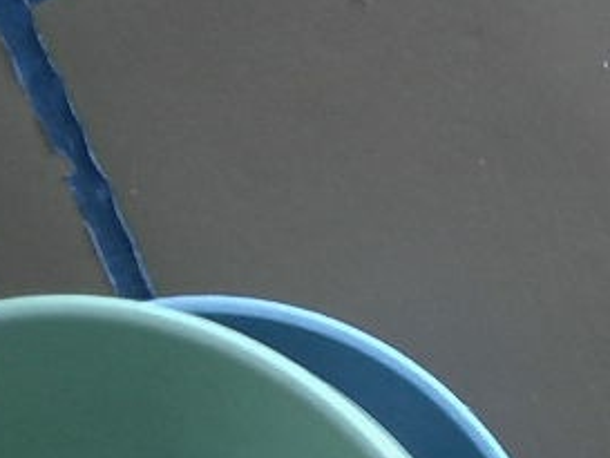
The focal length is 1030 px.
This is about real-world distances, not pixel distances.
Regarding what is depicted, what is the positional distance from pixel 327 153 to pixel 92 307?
0.276 feet

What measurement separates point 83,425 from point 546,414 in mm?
104

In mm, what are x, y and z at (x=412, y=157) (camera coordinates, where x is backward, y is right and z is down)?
(-242, 25, -17)

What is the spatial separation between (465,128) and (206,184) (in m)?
0.064

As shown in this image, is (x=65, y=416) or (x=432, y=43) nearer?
(x=65, y=416)

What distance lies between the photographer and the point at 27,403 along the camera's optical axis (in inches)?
7.38

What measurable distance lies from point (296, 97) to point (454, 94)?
38 mm

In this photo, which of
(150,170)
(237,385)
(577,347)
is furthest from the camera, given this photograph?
(150,170)

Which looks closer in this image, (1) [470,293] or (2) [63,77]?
(1) [470,293]

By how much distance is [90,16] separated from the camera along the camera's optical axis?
0.261 m

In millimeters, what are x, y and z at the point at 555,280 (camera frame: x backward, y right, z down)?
(-234, 58, 12)

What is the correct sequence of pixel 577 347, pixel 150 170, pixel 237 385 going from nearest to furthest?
pixel 237 385
pixel 577 347
pixel 150 170

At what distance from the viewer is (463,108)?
23.9 cm

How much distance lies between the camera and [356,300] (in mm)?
245

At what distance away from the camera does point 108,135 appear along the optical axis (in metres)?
0.259

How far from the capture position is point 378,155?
24.4cm

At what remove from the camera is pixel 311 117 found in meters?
0.247

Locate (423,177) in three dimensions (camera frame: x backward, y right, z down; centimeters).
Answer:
(-24.1, 2.8, -1.2)

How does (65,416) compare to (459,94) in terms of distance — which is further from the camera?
(459,94)

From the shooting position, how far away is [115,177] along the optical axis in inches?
10.20

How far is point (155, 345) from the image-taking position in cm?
18.2

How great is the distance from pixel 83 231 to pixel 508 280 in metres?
0.104
